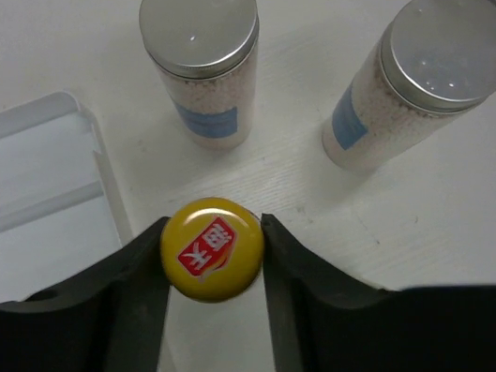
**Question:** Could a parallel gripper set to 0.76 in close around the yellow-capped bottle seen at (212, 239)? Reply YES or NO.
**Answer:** NO

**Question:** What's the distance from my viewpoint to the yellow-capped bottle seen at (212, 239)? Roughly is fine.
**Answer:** 12 cm

